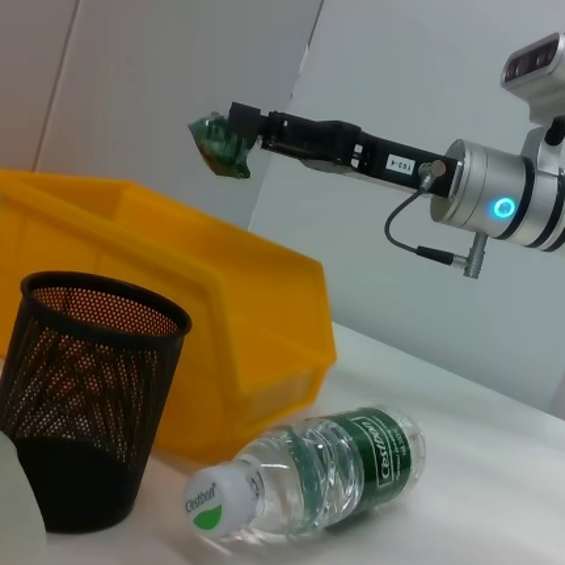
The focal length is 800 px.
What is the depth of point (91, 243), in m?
0.486
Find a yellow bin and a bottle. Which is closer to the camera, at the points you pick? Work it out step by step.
Yellow bin: pixel (258, 353), depth ≈ 58.1 cm
Bottle: pixel (311, 473), depth ≈ 42.4 cm
Depths: 42.4 < 58.1
Answer: bottle
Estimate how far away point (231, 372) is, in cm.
45.4
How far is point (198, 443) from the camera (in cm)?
47.4
